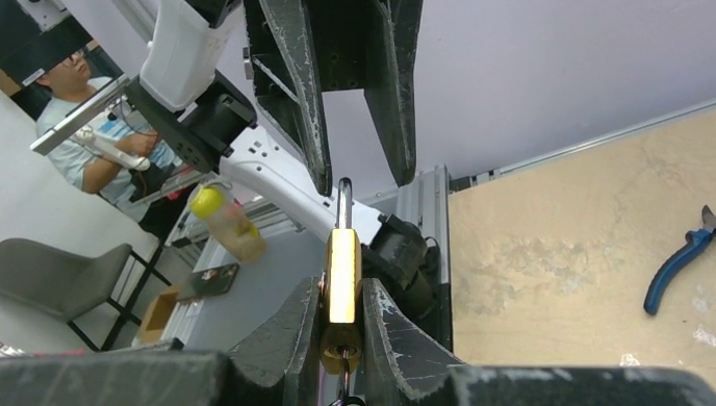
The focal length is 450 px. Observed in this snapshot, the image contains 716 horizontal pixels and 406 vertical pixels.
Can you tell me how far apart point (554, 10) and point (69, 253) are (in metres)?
2.585

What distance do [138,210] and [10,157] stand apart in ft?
3.910

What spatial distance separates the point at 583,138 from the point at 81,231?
269.2 centimetres

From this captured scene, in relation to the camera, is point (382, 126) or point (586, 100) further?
point (586, 100)

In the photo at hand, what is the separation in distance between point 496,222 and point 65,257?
244.7 cm

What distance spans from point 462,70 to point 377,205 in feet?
0.928

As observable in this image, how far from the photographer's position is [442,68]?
700mm

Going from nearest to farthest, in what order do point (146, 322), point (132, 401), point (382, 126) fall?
point (132, 401) < point (382, 126) < point (146, 322)

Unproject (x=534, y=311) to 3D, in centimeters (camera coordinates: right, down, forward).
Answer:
(20.7, 12.8, 53.1)

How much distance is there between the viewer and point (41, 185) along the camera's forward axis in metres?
2.466

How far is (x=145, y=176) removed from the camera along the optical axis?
1.636 meters

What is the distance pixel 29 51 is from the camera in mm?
971

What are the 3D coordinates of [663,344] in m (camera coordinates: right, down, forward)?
(0.296, 0.137, 0.437)

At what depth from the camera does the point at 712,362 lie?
1.332ft

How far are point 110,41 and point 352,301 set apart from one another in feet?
3.319

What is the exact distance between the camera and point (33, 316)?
7.186 ft

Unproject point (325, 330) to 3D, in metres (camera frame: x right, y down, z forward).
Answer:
(-0.008, 0.032, 0.114)

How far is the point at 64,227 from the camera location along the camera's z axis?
248.6cm

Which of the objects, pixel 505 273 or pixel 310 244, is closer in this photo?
pixel 505 273

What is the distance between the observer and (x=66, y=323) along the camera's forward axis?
2.259m

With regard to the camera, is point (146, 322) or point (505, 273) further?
point (146, 322)

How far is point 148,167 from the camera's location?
5.326 feet

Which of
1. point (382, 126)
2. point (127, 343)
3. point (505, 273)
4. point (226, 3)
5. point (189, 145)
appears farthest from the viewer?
point (127, 343)
